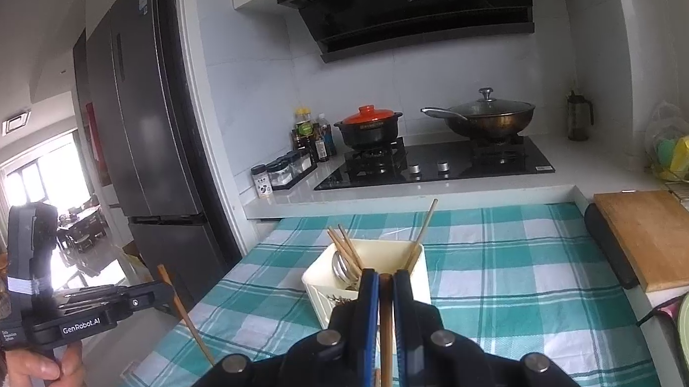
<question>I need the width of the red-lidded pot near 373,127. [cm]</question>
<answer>approximately 20.5 cm</answer>
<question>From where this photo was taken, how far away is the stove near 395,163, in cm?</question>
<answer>approximately 107.2 cm</answer>
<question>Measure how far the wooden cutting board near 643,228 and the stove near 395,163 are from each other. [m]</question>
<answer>approximately 0.815 m</answer>
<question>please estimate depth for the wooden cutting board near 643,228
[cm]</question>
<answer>approximately 40.3 cm</answer>
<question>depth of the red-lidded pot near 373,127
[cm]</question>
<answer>approximately 101.6 cm</answer>
